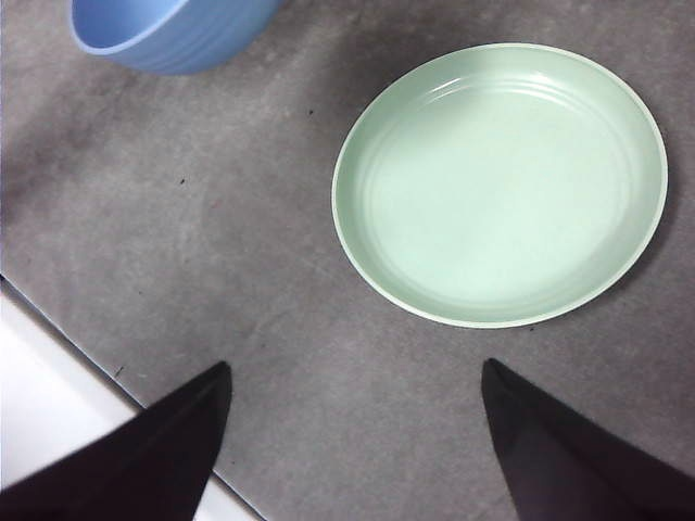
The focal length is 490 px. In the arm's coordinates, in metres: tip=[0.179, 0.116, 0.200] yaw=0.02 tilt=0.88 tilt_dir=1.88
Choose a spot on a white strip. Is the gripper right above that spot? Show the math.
White strip: pixel (66, 434)
Where the gripper would land: (459, 447)
Error right in the image ≈ -0.274 m
Error up in the image ≈ 0.013 m
Image right, in the arm's axes = (cos(yaw), sin(yaw)) = (cos(0.02), sin(0.02)) = (1.000, 0.020)
Image up, in the arm's axes = (-sin(yaw), cos(yaw)) = (-0.020, 1.000)
Move = error right × image right + error up × image up = -0.274 × (1.000, 0.020) + 0.013 × (-0.020, 1.000) = (-0.274, 0.008) m
Goal = tip + move = (0.179, 0.116) + (-0.274, 0.008) = (-0.095, 0.124) m
Length of the move = √((-0.274)² + 0.008²) = 0.274 m
Lined up (within 0.02 m)? 0.274 ≥ 0.02, so no
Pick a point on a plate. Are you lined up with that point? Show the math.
Plate: pixel (500, 185)
Where the gripper would land: (459, 447)
Error right in the image ≈ 0.042 m
Error up in the image ≈ 0.162 m
Image right, in the arm's axes = (cos(yaw), sin(yaw)) = (cos(0.02), sin(0.02)) = (1.000, 0.020)
Image up, in the arm's axes = (-sin(yaw), cos(yaw)) = (-0.020, 1.000)
Move = error right × image right + error up × image up = 0.042 × (1.000, 0.020) + 0.162 × (-0.020, 1.000) = (0.039, 0.163) m
Goal = tip + move = (0.179, 0.116) + (0.039, 0.163) = (0.218, 0.279) m
Length of the move = √(0.039² + 0.163²) = 0.168 m
Lined up (within 0.02 m)? 0.168 ≥ 0.02, so no
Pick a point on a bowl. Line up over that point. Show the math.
Bowl: pixel (163, 33)
Where the gripper would land: (459, 447)
Error right in the image ≈ -0.103 m
Error up in the image ≈ 0.174 m
Image right, in the arm's axes = (cos(yaw), sin(yaw)) = (cos(0.02), sin(0.02)) = (1.000, 0.020)
Image up, in the arm's axes = (-sin(yaw), cos(yaw)) = (-0.020, 1.000)
Move = error right × image right + error up × image up = -0.103 × (1.000, 0.020) + 0.174 × (-0.020, 1.000) = (-0.106, 0.172) m
Goal = tip + move = (0.179, 0.116) + (-0.106, 0.172) = (0.073, 0.288) m
Length of the move = √((-0.106)² + 0.172²) = 0.202 m
Lined up to begin with (within 0.02 m)? 0.202 ≥ 0.02, so no
